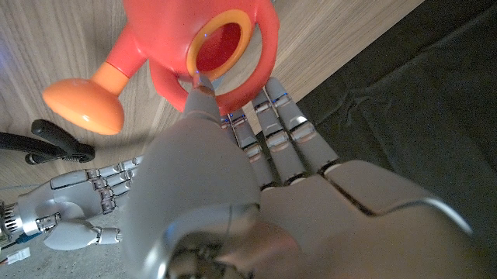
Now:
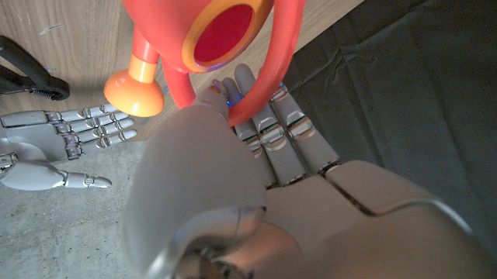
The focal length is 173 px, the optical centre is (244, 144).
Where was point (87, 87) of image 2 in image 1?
[110, 148]
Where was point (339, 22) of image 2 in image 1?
[345, 67]
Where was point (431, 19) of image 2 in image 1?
[446, 59]
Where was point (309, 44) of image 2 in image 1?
[317, 88]
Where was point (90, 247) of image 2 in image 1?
out of view
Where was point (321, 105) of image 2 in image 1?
[337, 148]
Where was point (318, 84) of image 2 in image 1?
[331, 126]
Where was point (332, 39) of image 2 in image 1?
[340, 83]
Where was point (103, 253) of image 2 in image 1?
out of view
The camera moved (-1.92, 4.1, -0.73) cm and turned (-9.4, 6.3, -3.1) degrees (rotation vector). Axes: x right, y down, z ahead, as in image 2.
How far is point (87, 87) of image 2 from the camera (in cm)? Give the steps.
Match in image 1: (110, 148)
Lens distortion: small, but non-square pixels can throw off triangulation
Depth: about 38.8 cm
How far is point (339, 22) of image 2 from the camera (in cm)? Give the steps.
Match in image 1: (345, 67)
Lens distortion: small, but non-square pixels can throw off triangulation
Depth: about 39.3 cm
